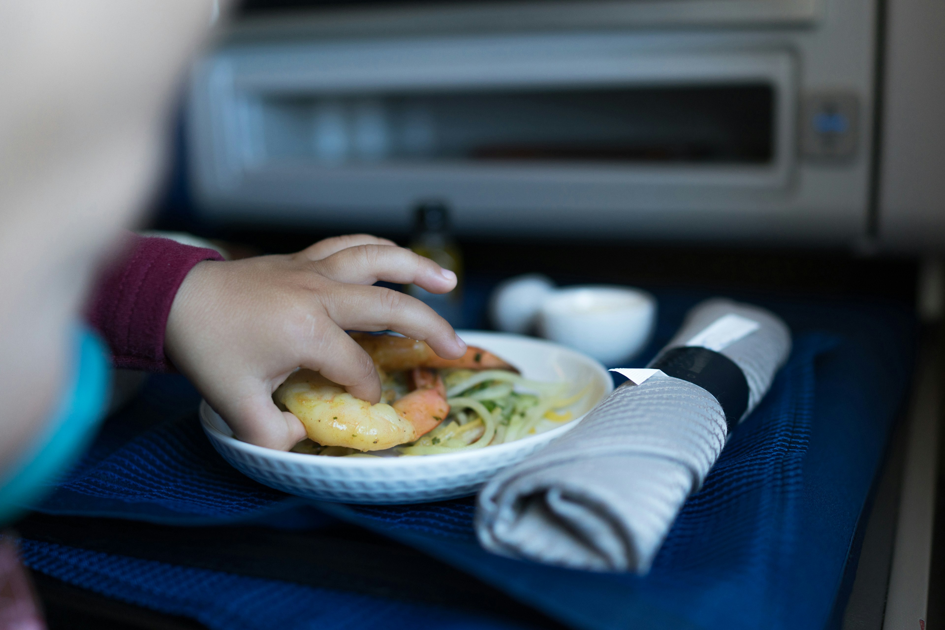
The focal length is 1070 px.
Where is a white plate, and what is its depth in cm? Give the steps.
Pixel: (424, 467)
Edge pixels: (243, 472), (611, 384)
Size in the image = √((611 - 243)² + (472 - 384)²) = 378 px
Real size ≈ 14.5 cm
Distance from the camera = focal length · real size / size in the image = 1070 · 14.5 / 378 = 41.0 cm
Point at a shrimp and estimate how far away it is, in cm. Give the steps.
Pixel: (362, 415)
Edge pixels: (275, 400), (447, 413)
Size in the image = √((447 - 275)² + (413 - 400)²) = 172 px
Real size ≈ 7.0 cm
Distance from the camera = focal length · real size / size in the image = 1070 · 7.0 / 172 = 43.5 cm
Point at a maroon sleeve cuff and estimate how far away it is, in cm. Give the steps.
Pixel: (142, 299)
Edge pixels: (114, 365), (168, 239)
Size in the image = √((168 - 114)² + (365 - 239)²) = 137 px
Real size ≈ 5.7 cm
Distance from the camera = focal length · real size / size in the image = 1070 · 5.7 / 137 = 44.5 cm
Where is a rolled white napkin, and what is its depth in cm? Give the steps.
Pixel: (634, 453)
Edge pixels: (504, 554), (779, 319)
Size in the image = √((779 - 504)² + (554 - 319)²) = 362 px
Real size ≈ 12.8 cm
Distance from the camera = focal length · real size / size in the image = 1070 · 12.8 / 362 = 37.8 cm
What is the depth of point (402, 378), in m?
0.504
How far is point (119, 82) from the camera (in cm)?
25.3
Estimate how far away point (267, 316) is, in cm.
42.5
